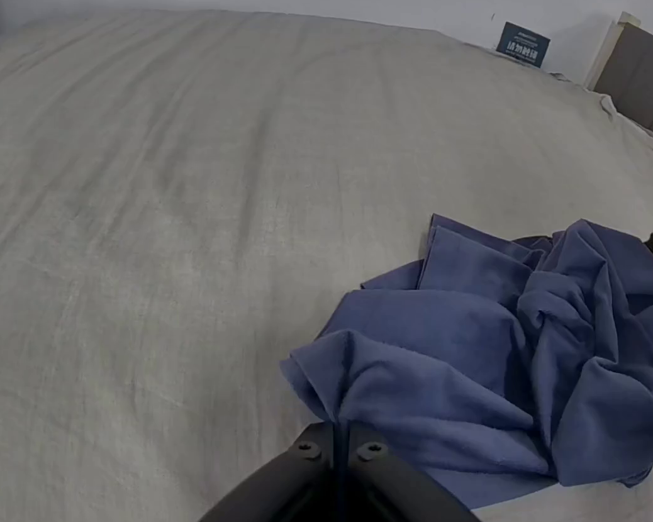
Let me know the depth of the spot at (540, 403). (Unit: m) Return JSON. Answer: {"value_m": 0.165}
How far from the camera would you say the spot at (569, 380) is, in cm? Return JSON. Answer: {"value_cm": 17.0}
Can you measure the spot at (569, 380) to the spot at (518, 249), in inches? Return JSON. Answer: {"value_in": 5.4}
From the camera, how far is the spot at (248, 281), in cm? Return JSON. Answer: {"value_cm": 23.6}
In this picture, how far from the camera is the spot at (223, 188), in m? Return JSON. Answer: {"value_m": 0.288}
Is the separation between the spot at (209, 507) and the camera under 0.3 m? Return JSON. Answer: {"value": true}
